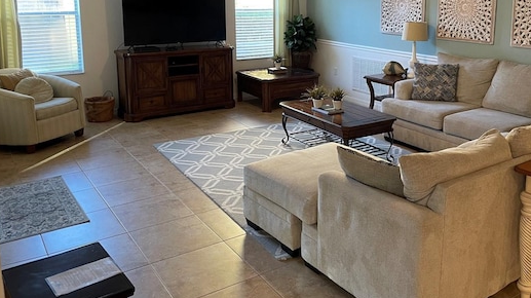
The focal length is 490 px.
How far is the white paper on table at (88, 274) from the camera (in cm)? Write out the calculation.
Edges: (50, 288), (116, 264)
True size ≈ 27.5 cm
Size in the image = sqrt((116 - 50)^2 + (288 - 264)^2) = 70 px
Distance = focal length * true size / size in the image = 490 * 27.5 / 70 = 192.5 cm
